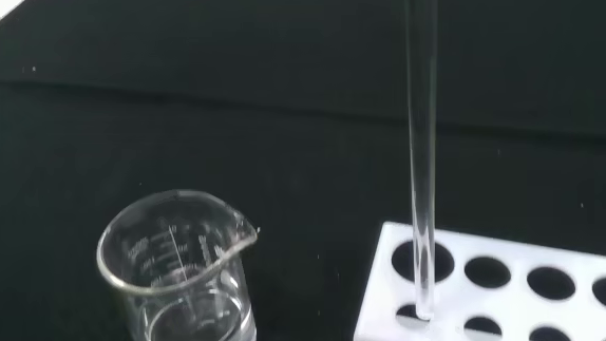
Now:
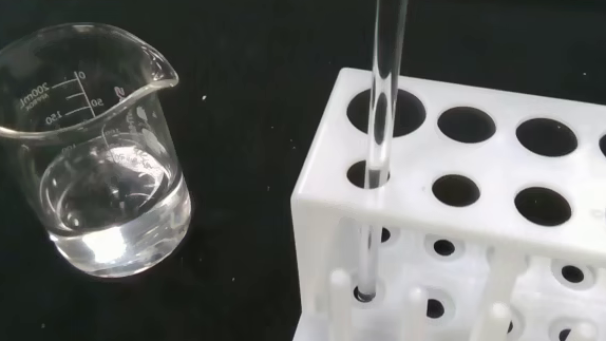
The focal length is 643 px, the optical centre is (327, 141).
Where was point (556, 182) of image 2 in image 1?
[560, 322]
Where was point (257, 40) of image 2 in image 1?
[300, 177]
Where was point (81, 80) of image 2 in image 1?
[173, 233]
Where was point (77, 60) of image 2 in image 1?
[172, 217]
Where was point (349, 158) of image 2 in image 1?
[397, 303]
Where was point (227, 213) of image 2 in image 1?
[285, 337]
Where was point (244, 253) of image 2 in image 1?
out of view
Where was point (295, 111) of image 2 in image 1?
[336, 241]
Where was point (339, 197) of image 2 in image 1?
[392, 338]
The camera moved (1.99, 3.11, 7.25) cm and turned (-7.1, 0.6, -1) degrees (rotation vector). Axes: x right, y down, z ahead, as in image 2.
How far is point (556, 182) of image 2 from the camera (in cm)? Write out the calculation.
Same point in image 1: (560, 322)
Lens distortion: small
Without the rotation = (560, 322) rotated by (7.1, -0.6, 1) degrees = (544, 242)
Parallax in y = 242 - 182 = 60 px
Pixels from centre = 242 - 141 = 101 px
Depth = (focal length · move down - pixels from centre · move ahead) / parallax = (643 · 3.11 - 101 · 7.25) / 60 = (1999.73 - 732.25) / 60 = 1267.48 / 60 = 21.1 cm
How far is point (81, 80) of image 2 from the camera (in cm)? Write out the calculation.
Same point in image 1: (173, 233)
Lens distortion: small
Without the rotation = (173, 233) rotated by (7.1, -0.6, 1) degrees = (167, 150)
Parallax in x = 167 - 81 = 86 px
Pixels from centre = 167 - 327 = -160 px
Depth = (focal length · move right - pixels from centre · move ahead) / parallax = (643 · 1.99 - (-160) · 7.25) / 86 = (1279.57 - (-1160)) / 86 = 2439.57 / 86 = 28.4 cm
